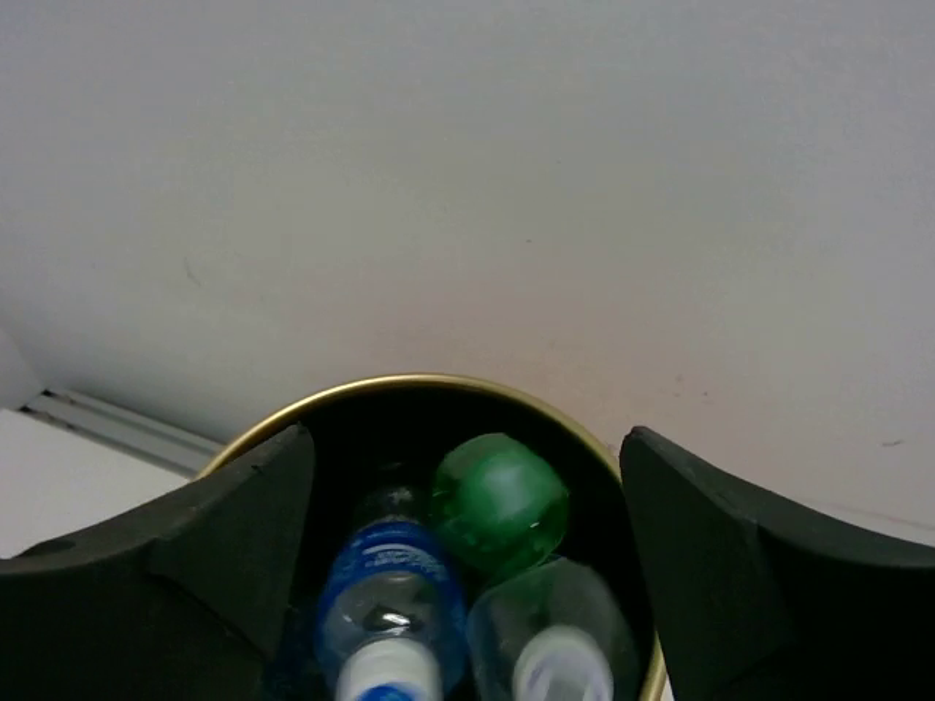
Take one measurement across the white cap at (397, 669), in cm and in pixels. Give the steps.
Real span ≈ 3.1 cm
Edge pixels: (342, 669), (439, 669)
Span in pixels = 439 - 342 = 97 px
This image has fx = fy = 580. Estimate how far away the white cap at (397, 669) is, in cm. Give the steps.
Depth = focal length × real span / span in pixels = 580 × 3.1 / 97 = 18.5 cm
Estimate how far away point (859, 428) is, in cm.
35.1
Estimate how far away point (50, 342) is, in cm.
69.2
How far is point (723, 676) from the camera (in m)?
0.09
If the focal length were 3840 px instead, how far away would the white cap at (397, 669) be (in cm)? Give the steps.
Depth = focal length × real span / span in pixels = 3840 × 3.1 / 97 = 122.7 cm
